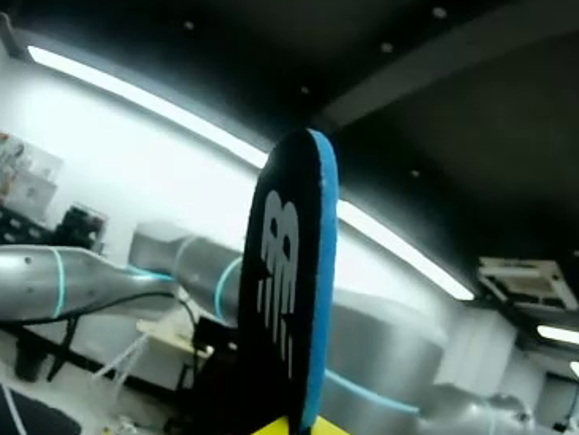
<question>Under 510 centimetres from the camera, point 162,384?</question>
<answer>yep</answer>
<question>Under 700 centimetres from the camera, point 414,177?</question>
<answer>yep</answer>
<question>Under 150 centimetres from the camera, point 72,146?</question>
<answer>nope</answer>
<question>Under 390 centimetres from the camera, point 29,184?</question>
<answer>yep</answer>
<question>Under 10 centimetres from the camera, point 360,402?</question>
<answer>nope</answer>
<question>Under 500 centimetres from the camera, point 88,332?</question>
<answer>yep</answer>
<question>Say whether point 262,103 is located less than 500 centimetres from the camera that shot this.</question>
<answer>yep</answer>
